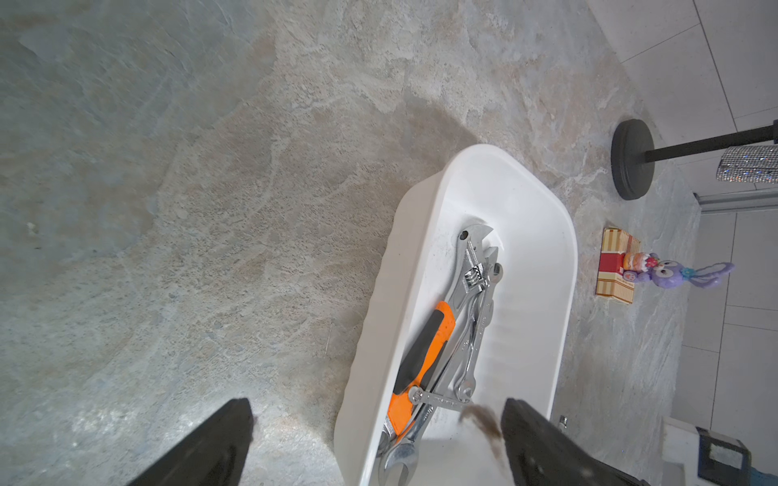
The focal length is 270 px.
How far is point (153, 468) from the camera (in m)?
0.063
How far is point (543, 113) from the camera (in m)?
0.305
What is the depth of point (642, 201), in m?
0.445
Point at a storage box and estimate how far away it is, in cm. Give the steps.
Pixel: (620, 244)
Edge pixels: (613, 298), (623, 230)
Size in the image = sqrt((623 - 613)^2 + (298 - 230)^2) = 69 px
Actual size: about 8.8 cm
Distance = focal length * actual size / size in the image = 270 * 8.8 / 69 = 34.4 cm
